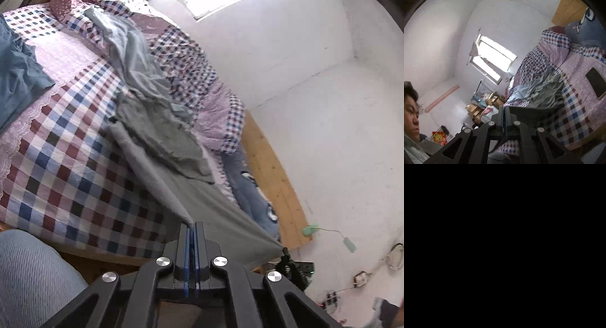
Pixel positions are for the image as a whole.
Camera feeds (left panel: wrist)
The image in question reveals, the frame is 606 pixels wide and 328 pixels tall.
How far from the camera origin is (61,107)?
0.268 m

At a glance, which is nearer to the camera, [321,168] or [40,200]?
[40,200]

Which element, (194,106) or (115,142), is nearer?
(115,142)

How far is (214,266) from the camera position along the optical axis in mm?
72

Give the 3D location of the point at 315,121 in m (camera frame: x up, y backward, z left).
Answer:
(0.446, -1.414, -1.122)

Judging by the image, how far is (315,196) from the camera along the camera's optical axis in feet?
3.761

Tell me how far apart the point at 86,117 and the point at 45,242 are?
28.2 cm

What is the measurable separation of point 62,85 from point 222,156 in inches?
46.97

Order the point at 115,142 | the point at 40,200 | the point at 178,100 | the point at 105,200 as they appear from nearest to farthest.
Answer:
the point at 40,200
the point at 105,200
the point at 115,142
the point at 178,100

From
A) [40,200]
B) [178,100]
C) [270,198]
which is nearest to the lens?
[40,200]

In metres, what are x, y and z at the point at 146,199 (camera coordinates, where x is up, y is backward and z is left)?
(-0.082, -0.380, 0.128)

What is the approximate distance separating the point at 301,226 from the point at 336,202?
0.360 metres

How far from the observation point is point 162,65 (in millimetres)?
832

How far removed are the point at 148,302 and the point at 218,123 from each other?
118.3cm

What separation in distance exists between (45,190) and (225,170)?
1162mm

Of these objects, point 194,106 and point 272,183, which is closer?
point 194,106

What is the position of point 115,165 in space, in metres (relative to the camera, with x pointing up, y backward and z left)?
(0.001, -0.347, 0.188)

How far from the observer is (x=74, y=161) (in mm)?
265

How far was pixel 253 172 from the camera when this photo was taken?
147.6 centimetres

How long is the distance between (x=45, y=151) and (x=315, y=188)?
5.060ft

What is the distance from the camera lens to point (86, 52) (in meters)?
0.466

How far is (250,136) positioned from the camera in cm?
168.0

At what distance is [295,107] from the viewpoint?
1610 mm
